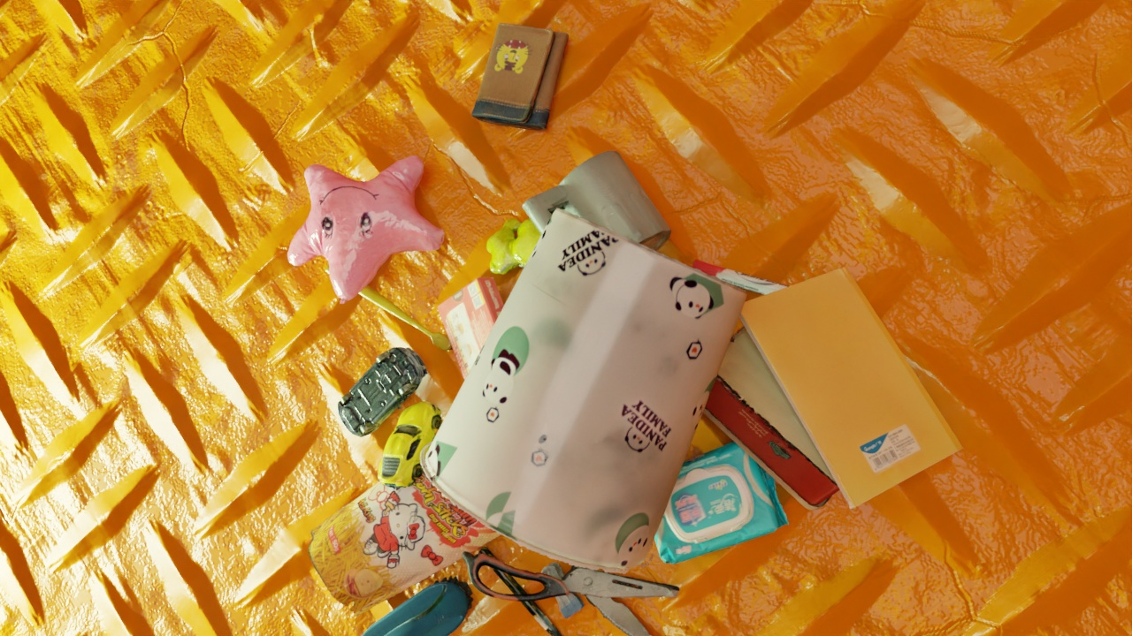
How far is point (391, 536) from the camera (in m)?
0.847
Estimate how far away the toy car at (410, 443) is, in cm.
88.2
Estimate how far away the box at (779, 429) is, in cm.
76.6
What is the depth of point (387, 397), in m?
0.900
